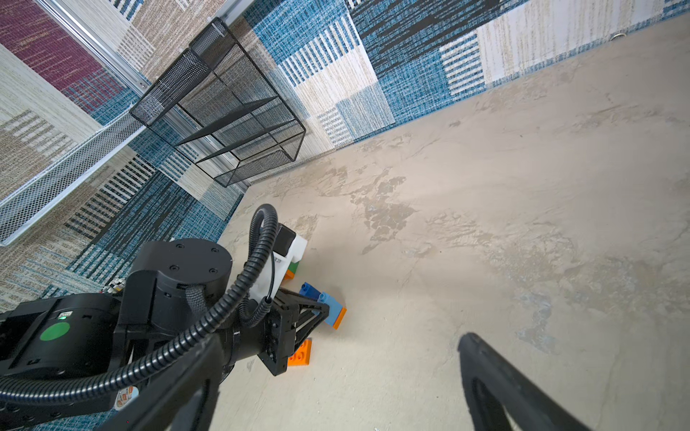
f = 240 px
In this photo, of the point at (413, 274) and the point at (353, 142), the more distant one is the point at (353, 142).
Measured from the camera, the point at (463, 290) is 0.31m away.
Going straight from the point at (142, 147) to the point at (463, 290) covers 0.90m.
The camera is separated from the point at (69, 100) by 0.60m.
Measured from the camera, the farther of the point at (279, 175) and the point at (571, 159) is the point at (279, 175).
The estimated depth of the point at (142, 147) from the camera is 0.72m.
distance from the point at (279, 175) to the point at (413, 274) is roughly 0.62m
